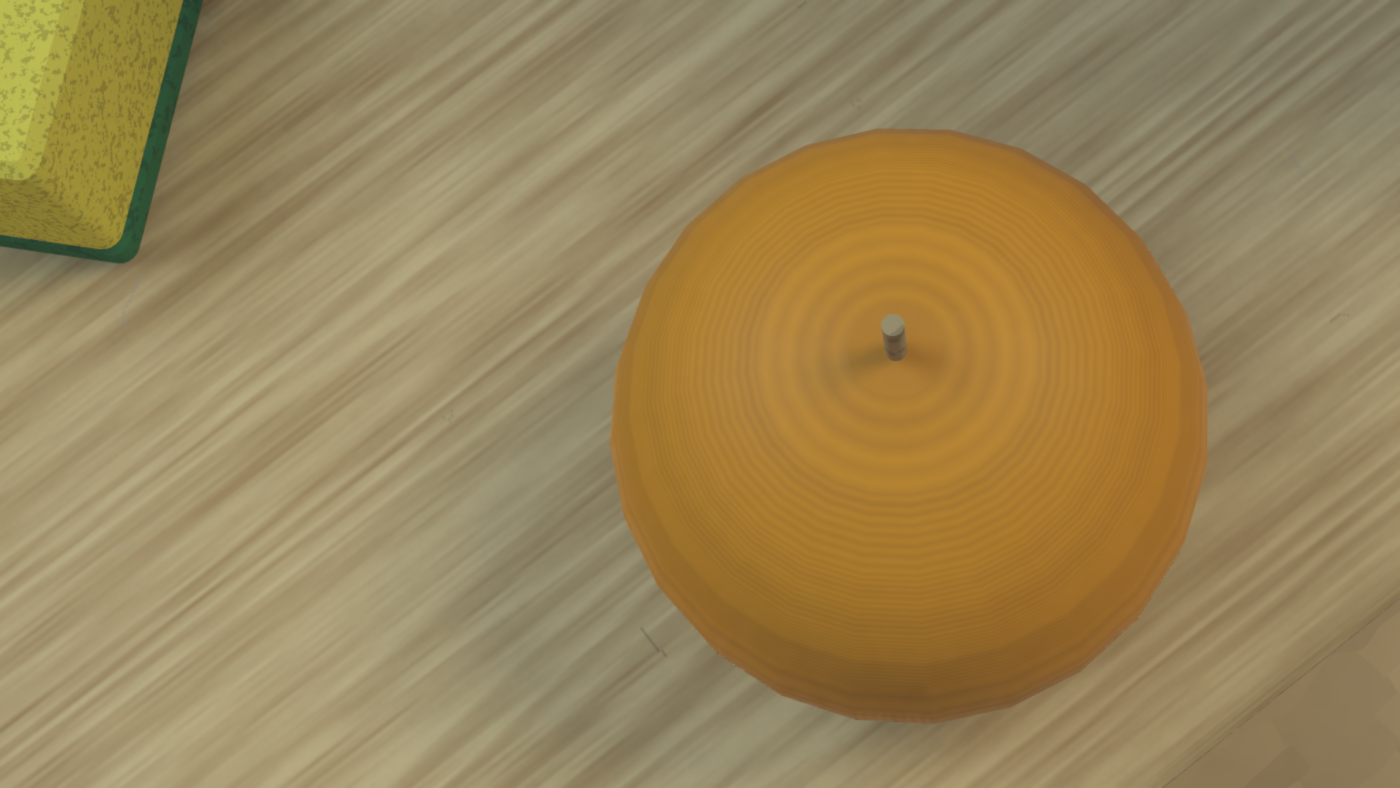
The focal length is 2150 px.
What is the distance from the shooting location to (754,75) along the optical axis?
13.01 inches

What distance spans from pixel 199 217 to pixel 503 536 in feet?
0.235

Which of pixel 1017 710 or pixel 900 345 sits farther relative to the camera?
pixel 1017 710

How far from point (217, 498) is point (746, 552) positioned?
0.107m

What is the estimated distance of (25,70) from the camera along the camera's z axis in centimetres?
30.1

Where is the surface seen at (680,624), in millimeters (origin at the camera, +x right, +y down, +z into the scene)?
(-3, 33, 310)

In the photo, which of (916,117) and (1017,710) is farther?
(916,117)

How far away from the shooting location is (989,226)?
0.250 meters

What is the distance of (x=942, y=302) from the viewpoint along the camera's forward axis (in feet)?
0.804

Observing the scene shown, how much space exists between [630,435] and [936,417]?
0.041 m

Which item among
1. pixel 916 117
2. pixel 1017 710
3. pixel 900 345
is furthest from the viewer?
pixel 916 117

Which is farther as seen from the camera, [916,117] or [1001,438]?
[916,117]

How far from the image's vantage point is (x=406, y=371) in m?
0.325

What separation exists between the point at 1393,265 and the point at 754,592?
0.388 ft

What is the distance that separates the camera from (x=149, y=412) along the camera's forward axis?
32.8cm

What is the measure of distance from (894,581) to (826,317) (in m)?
0.031

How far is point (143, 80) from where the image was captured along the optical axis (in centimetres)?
32.7

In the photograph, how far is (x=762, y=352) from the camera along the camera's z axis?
0.248 m

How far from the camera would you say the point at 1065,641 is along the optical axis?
0.254 m

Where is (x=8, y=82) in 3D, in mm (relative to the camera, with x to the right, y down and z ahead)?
(-97, -44, 301)

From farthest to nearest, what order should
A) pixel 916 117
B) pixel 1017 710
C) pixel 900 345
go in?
pixel 916 117 → pixel 1017 710 → pixel 900 345

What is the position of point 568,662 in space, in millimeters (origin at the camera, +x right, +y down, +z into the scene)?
(-19, 39, 311)

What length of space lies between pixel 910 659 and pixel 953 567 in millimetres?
14
